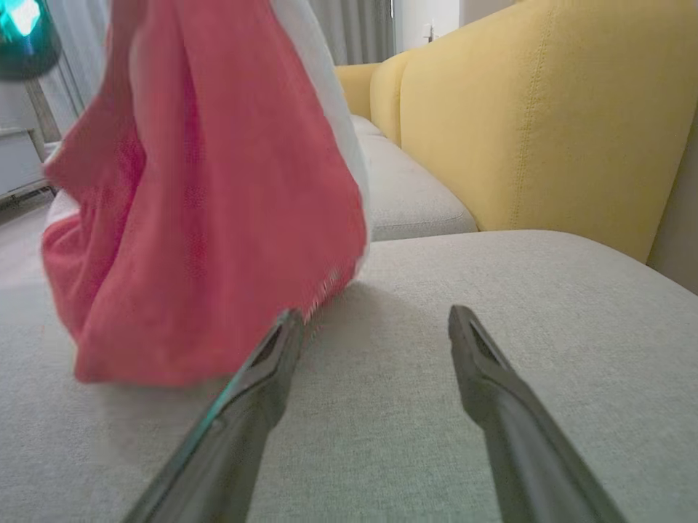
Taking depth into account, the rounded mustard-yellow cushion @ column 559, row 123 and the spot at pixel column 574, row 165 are 70 millimetres apart.
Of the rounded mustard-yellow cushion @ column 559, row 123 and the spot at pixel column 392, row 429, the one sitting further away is the rounded mustard-yellow cushion @ column 559, row 123.
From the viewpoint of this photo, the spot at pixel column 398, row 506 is 165 millimetres away.
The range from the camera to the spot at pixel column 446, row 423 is 202 millimetres.
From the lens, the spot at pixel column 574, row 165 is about 554 millimetres away.
